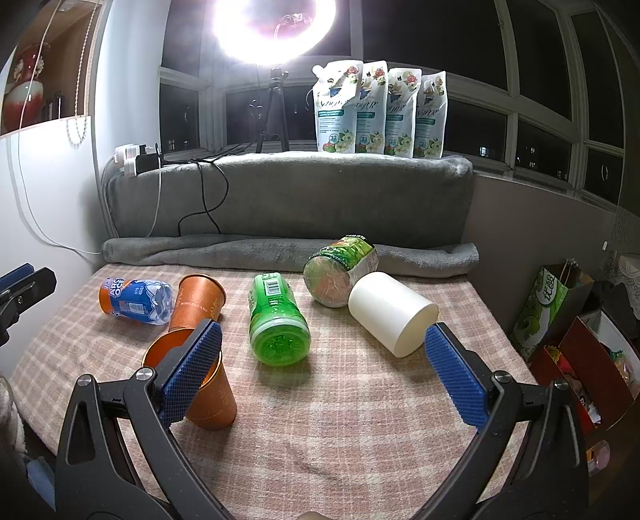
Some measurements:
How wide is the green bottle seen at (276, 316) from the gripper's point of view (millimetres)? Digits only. 58
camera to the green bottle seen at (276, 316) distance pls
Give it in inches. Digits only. 9.5
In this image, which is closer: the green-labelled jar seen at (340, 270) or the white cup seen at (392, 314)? white cup
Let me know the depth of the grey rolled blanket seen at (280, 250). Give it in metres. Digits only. 0.430
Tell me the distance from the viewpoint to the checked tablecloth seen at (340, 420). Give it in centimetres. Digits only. 19.3
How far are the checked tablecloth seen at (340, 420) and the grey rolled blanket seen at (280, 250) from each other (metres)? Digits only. 0.301
